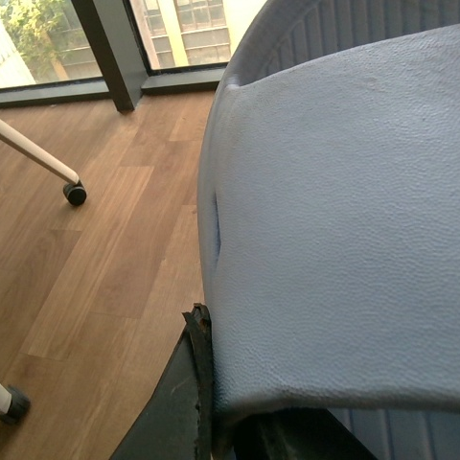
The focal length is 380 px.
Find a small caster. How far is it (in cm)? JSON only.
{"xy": [76, 194], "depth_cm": 93.8}
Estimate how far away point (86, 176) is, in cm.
103.6
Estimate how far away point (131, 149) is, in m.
1.07
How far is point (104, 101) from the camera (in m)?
1.32
